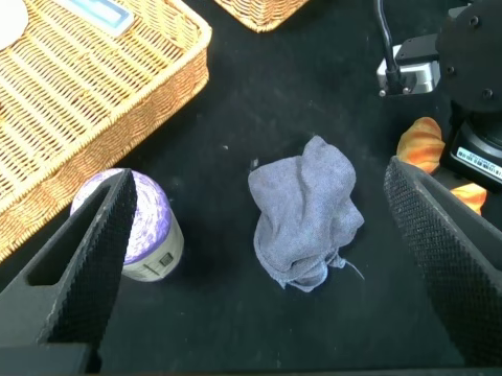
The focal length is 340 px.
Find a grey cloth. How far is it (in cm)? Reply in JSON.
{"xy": [300, 186], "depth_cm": 29.1}
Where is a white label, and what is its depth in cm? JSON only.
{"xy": [468, 157], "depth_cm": 25.8}
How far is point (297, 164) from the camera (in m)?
0.31
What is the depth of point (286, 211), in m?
0.28
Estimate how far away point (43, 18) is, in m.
0.38
